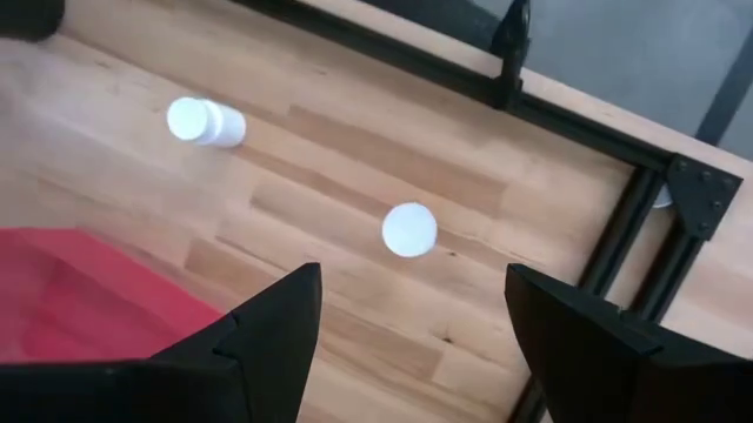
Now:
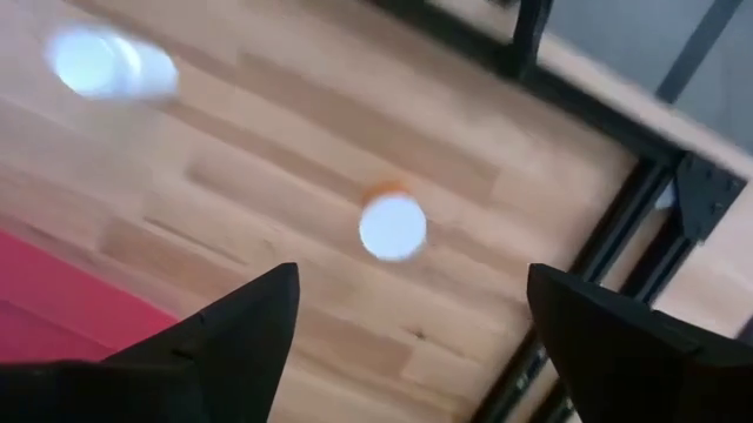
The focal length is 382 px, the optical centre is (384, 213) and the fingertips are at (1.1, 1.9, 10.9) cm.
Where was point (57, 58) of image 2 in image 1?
[171, 117]
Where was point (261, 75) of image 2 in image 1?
[305, 121]
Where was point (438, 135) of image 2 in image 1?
[449, 160]
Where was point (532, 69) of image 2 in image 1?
[518, 99]
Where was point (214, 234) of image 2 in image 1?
[269, 250]
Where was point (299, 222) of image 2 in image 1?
[336, 237]
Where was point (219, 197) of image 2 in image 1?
[274, 220]
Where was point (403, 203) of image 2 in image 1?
[417, 212]
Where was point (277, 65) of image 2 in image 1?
[317, 113]
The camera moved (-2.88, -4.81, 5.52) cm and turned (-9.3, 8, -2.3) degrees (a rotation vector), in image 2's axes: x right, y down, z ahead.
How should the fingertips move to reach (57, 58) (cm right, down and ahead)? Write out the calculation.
In image 1: (171, 117)
Lens distortion: small
With the camera's turn undone = (171, 117) rotated by (9.3, -8, 2.3) degrees = (84, 23)
Shift in y = 23 - 58 = -35 px
Pixels from centre = 23 - 213 = -190 px
Depth = (focal length × move down - pixels from centre × move ahead) / shift = (382 × (-4.81) - (-190) × 5.52) / (-35) = (-1837.42 - (-1048.8)) / (-35) = -788.62 / (-35) = 22.5 cm
Right of the camera ≈ -19.6 cm
Down from the camera ≈ -9.3 cm
From the fingertips = (right, down, depth) - fingertips = (-19.6, -9.3, 22.5) - (1.1, 1.9, 10.9) = (-20.7, -11.2, 11.6) cm
Between the fingers? no
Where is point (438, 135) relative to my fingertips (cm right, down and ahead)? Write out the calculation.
In image 1: (449, 160)
Lens distortion: small
With the camera's turn undone = (449, 160) rotated by (9.3, -8, 2.3) degrees = (400, 98)
Shift in x = 400 - 438 = -38 px
Pixels from centre = 400 - 384 = 16 px
Depth = (focal length × move right - pixels from centre × move ahead) / shift = (382 × (-2.88) - 16 × 5.52) / (-38) = (-1100.16 - 88.32) / (-38) = -1188.48 / (-38) = 31.3 cm
Right of the camera = (x - centre x) × depth / focal length = (438 - 384) × 31.3 / 382 = 4.4 cm
Down from the camera = (y - centre y) × depth / focal length = (135 - 213) × 31.3 / 382 = -6.4 cm
From the fingertips = (right, down, depth) - fingertips = (4.4, -6.4, 31.3) - (1.1, 1.9, 10.9) = (3.3, -8.3, 20.4) cm
Between the fingers? no
